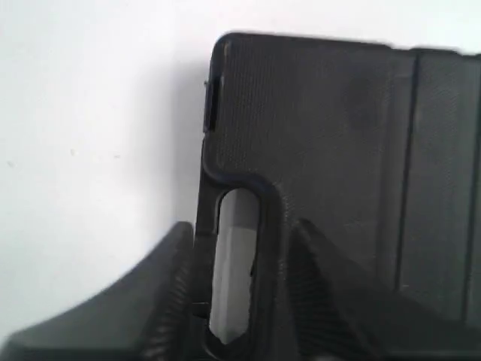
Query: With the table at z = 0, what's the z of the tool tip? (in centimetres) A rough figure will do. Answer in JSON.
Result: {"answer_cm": 15}
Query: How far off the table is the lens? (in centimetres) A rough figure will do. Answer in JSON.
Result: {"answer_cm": 28}
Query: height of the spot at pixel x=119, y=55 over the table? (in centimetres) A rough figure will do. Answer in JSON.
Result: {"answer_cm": 0}
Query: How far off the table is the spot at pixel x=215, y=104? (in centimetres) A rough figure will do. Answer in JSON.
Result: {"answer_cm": 6}
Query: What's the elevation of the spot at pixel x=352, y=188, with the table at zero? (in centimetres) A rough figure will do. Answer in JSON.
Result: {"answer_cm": 6}
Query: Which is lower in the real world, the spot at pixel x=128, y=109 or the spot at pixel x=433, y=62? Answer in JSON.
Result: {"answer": "spot at pixel x=128, y=109"}
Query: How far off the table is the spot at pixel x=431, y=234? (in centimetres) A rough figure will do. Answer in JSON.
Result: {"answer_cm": 6}
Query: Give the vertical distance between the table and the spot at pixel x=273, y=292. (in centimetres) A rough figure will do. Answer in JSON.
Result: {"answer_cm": 6}
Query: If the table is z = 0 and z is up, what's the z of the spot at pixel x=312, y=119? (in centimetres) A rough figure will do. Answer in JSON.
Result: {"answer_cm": 6}
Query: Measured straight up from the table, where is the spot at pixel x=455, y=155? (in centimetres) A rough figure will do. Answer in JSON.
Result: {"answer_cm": 6}
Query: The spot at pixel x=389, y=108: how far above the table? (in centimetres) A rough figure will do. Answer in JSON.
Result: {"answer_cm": 6}
